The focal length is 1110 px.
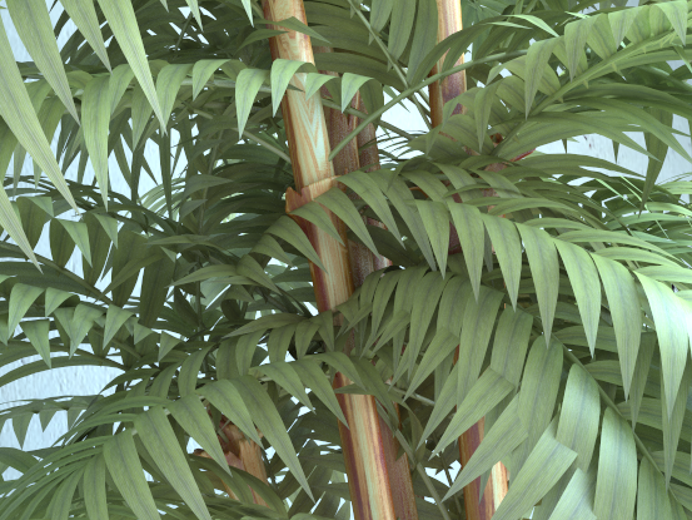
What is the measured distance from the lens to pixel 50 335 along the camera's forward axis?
5.47ft

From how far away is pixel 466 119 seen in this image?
2.00 feet

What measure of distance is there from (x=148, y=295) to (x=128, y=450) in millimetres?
193

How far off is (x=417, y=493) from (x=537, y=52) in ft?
1.11

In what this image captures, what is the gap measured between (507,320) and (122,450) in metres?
0.18

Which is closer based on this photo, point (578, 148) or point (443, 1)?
point (443, 1)

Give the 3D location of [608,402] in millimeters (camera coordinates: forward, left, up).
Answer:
(485, -112, -60)

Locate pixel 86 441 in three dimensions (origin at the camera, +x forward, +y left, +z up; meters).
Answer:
(0.56, 0.13, -0.09)

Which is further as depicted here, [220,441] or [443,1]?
[220,441]

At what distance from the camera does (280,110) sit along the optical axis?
2.23 ft

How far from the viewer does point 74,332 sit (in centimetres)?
56

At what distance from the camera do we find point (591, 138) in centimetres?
191

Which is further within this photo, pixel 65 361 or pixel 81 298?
pixel 81 298

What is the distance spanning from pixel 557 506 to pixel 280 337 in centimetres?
22

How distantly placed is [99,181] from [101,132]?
0.03m

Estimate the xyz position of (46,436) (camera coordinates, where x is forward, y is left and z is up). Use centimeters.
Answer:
(166, 45, -26)

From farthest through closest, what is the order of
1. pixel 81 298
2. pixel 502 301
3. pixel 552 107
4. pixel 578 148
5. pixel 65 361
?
pixel 578 148 → pixel 81 298 → pixel 65 361 → pixel 552 107 → pixel 502 301

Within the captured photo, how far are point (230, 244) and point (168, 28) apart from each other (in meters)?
0.21

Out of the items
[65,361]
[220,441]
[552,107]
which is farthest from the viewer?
[220,441]

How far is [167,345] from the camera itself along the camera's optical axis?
0.61 m

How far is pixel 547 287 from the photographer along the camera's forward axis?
497 mm

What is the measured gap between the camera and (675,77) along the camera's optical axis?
2.10ft

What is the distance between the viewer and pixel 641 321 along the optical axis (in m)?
0.48
